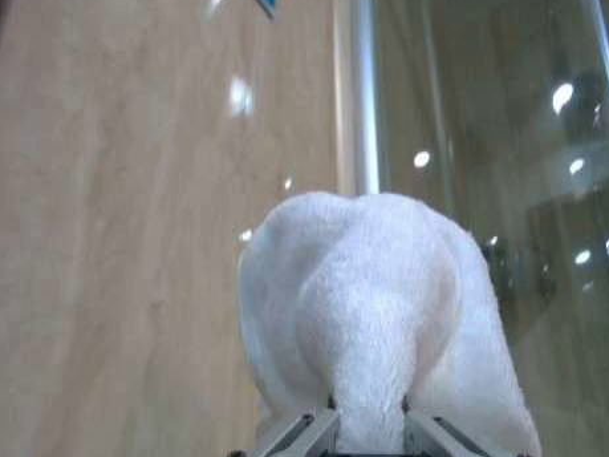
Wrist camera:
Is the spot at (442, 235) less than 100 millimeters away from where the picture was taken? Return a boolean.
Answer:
False
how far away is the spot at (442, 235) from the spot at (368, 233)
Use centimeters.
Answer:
4.5 centimeters or so.
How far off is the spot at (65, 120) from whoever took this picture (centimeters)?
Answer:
33.3 centimeters or so.
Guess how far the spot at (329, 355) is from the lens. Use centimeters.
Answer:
About 20.2 centimeters from the camera.
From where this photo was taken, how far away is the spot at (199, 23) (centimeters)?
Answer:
Close to 46.8 centimeters.
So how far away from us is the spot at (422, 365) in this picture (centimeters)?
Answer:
Looks like 20.6 centimeters.
